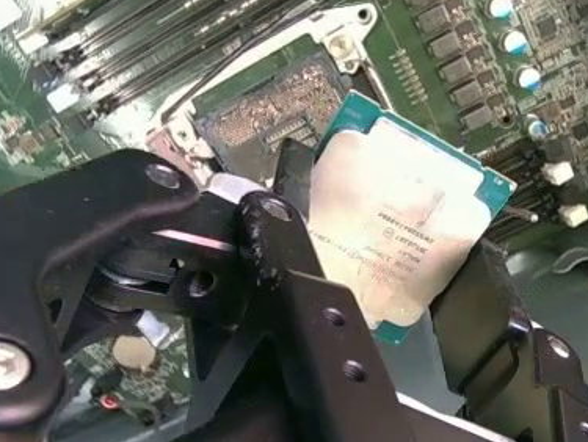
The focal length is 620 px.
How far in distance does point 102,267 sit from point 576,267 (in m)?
0.20

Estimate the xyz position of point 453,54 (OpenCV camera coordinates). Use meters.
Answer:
(0.061, -0.063, 0.235)

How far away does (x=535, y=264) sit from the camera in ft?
0.86

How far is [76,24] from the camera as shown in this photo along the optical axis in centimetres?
23.6

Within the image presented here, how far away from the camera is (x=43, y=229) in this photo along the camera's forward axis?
0.276 feet

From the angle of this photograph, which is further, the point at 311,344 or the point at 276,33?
the point at 276,33

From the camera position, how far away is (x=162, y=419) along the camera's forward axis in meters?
0.31

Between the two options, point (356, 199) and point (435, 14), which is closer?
point (356, 199)

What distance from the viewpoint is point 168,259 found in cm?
10.5

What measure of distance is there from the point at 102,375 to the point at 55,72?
14.6cm

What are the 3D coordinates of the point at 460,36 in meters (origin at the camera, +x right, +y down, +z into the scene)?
(0.063, -0.069, 0.233)

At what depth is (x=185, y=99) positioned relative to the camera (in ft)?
0.80

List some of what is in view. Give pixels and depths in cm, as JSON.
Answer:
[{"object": "cpu", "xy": [392, 235], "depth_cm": 14.3}]

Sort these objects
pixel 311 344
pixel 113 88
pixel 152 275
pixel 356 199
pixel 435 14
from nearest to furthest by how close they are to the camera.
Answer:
1. pixel 311 344
2. pixel 152 275
3. pixel 356 199
4. pixel 435 14
5. pixel 113 88

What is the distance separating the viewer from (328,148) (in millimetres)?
136

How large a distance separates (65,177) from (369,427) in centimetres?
5.9

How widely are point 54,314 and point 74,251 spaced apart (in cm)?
1.1

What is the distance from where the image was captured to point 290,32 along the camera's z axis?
0.24m
